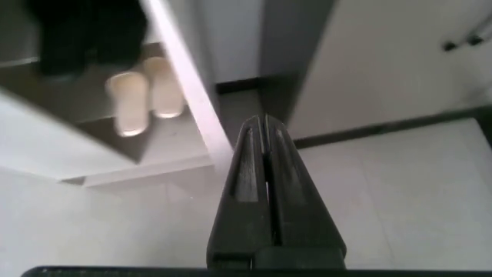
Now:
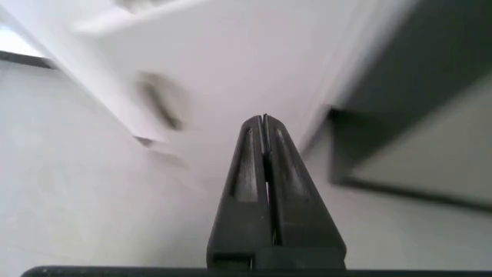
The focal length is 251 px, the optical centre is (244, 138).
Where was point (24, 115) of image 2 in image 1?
out of view
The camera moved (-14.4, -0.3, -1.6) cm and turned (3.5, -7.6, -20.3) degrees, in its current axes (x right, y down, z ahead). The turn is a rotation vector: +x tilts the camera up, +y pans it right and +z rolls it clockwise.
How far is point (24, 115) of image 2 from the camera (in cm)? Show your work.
Same point in image 1: out of view, so can't triangulate
Depth ≈ 99.5 cm
